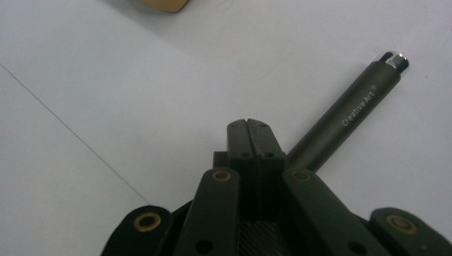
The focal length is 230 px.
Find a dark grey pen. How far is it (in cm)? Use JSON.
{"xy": [345, 110], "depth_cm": 13.1}
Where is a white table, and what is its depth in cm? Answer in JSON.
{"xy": [108, 80], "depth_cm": 17.6}
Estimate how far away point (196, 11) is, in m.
0.179
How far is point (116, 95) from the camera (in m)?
0.172
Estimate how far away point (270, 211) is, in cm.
7.7
